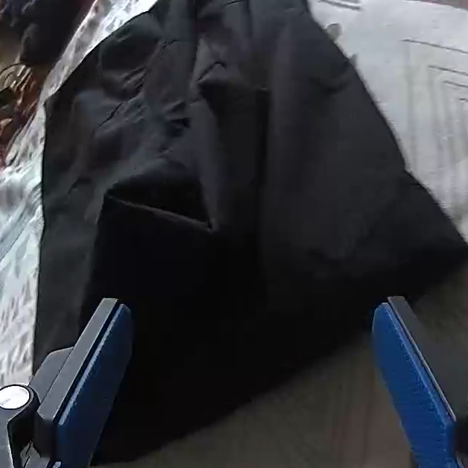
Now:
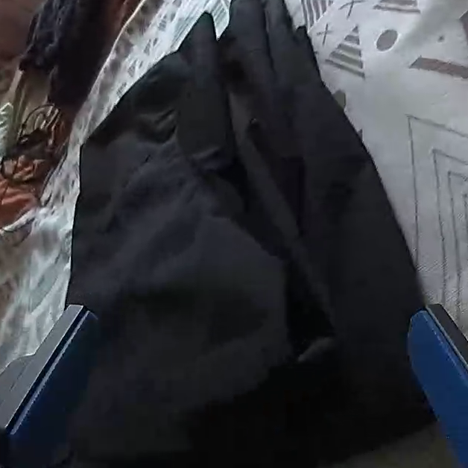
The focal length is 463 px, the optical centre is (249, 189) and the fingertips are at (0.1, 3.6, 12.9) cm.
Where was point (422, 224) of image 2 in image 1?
[418, 129]
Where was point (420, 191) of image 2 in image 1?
[416, 101]
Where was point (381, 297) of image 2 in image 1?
[367, 205]
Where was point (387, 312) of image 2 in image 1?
[378, 210]
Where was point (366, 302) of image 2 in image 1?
[351, 212]
